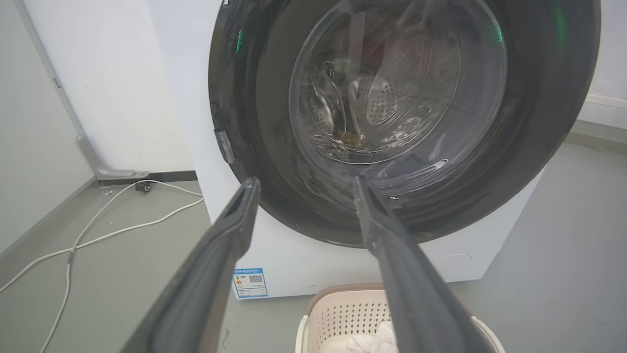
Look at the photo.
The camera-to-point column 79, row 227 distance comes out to 85 cm.
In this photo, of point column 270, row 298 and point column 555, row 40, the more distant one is point column 270, row 298.
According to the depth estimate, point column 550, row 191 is 92 cm from the camera.
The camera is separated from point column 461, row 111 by 38 cm.
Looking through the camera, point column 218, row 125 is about 32 cm away.
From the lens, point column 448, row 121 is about 40 cm away.
